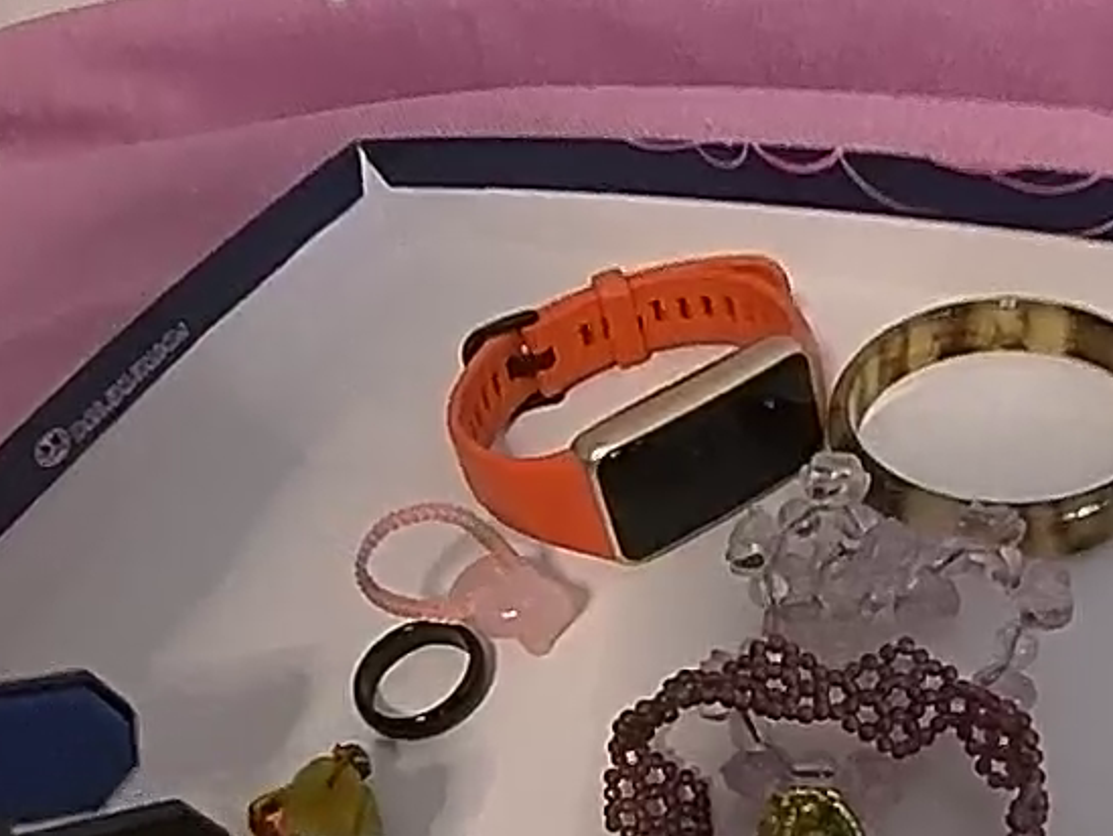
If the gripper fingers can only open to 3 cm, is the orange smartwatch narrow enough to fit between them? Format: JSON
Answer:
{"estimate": false}
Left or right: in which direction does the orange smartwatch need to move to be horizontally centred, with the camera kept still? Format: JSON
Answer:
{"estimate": "left"}
